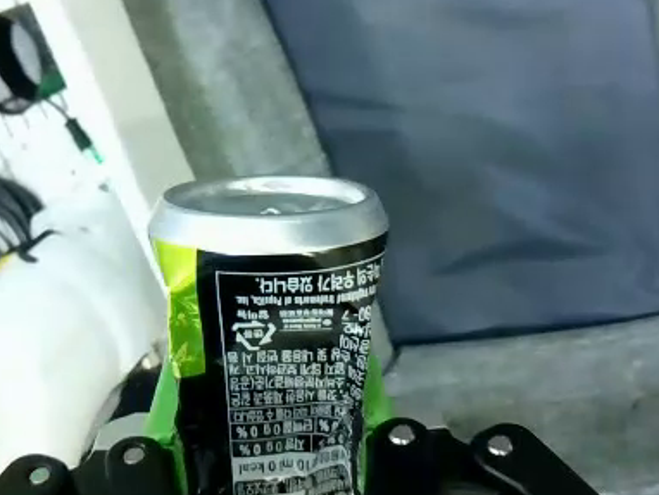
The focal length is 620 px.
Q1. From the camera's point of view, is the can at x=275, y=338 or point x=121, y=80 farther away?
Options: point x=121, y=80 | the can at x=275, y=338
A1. point x=121, y=80

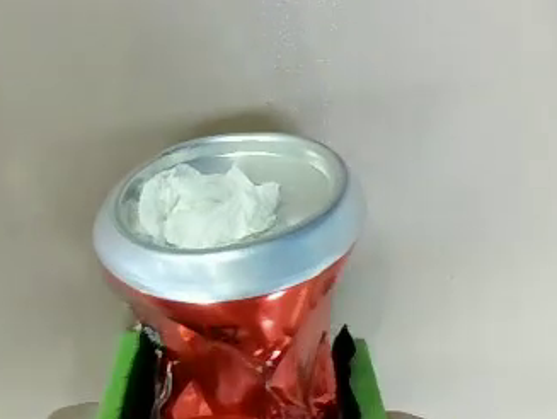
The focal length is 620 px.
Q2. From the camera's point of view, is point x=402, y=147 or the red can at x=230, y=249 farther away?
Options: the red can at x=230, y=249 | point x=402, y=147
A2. point x=402, y=147

